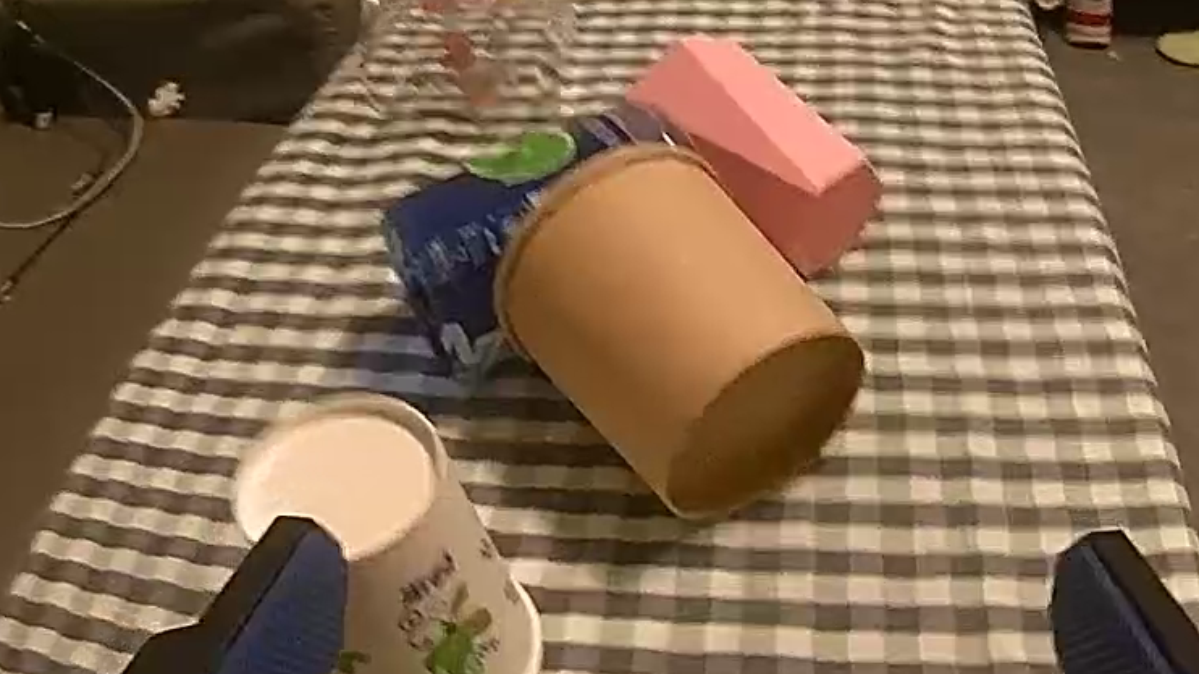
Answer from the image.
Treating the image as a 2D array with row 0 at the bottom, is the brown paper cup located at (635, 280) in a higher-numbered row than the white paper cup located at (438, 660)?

Yes.

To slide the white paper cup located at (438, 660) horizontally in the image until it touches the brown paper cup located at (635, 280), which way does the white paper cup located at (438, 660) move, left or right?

Right.

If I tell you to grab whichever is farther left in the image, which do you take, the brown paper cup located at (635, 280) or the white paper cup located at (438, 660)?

The white paper cup.

